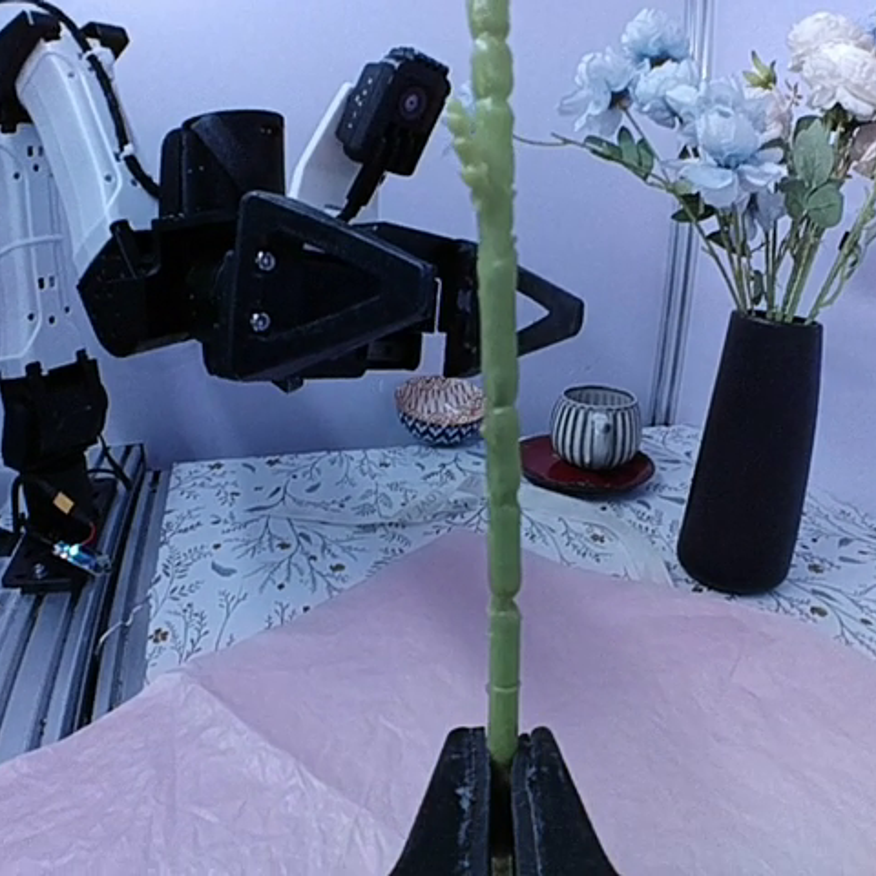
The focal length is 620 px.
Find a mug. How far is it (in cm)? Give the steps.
Pixel: (594, 418)
Edge pixels: (552, 428), (641, 428)
Size in pixels = 641 - 552 = 89 px
Physical size ≈ 9.6 cm
Distance from the camera = focal length × physical size / size in pixels = 620 × 9.6 / 89 = 66.9 cm
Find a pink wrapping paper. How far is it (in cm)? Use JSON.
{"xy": [736, 743], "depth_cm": 29.8}
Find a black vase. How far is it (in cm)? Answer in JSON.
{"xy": [743, 510], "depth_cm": 43.3}
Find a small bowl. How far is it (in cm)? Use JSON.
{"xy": [440, 409], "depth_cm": 74.0}
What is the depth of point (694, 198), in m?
0.423
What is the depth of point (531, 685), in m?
0.347
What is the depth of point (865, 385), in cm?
60.7
